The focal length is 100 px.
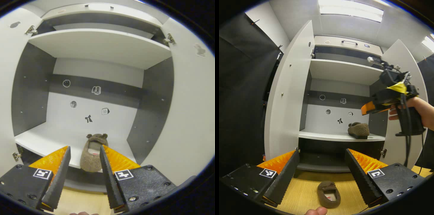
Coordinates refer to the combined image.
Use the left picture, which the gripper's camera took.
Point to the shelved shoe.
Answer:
[93,152]

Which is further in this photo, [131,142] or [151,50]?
[131,142]

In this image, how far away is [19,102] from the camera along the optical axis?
9.44 inches

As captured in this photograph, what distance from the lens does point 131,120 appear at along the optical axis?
0.491 meters

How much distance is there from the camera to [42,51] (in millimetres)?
280

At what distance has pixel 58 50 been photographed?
0.312 m

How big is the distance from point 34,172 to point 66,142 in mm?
335

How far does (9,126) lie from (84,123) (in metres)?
0.367

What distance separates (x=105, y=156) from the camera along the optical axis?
0.107 m

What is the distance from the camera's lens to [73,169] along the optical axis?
1.187ft

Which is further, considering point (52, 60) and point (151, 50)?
point (52, 60)

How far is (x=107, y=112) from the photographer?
485mm

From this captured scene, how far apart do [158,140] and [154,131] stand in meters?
0.042

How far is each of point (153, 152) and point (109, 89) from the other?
36.5cm

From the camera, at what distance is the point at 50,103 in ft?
1.529

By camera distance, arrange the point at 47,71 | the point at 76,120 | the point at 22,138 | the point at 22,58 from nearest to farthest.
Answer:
the point at 22,58
the point at 22,138
the point at 47,71
the point at 76,120

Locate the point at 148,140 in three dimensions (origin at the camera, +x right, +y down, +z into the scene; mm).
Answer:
(137, 116, 273)

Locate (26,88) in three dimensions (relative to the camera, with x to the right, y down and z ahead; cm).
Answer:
(-30.3, -9.0, 26.2)
